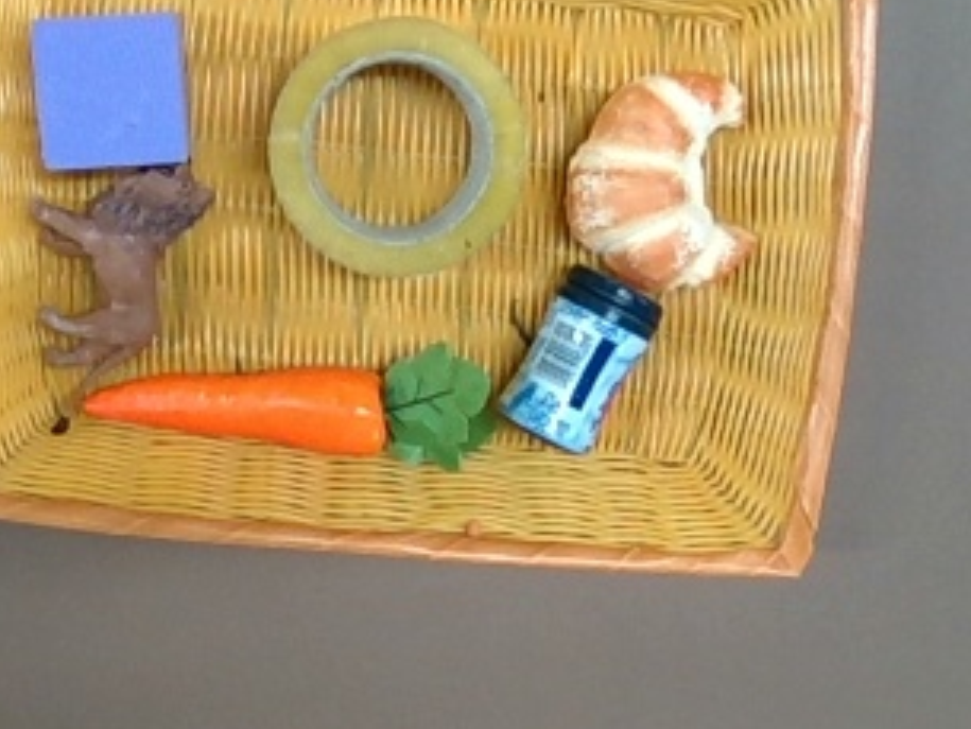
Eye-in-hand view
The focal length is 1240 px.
If the croissant were turned to face the purple cube at pixel (109, 71), would it be facing to the right or left in the photo?
A) right
B) left
B
Turn the picture a quarter turn clockwise: would the tape be below or above the purple cube at pixel (109, 71)?
A) below
B) above
A
With x increasing to the right across the image, is the x-coordinate of the croissant greater than that of the tape?
A) yes
B) no
A
Which would you need a smaller bag to carry, the tape or the purple cube at pixel (109, 71)?
A) the tape
B) the purple cube
B
If the gripper ignored the item closer to the image's top edge, which of the croissant or the purple cube at pixel (109, 71) would it pick?
A) the croissant
B) the purple cube
A
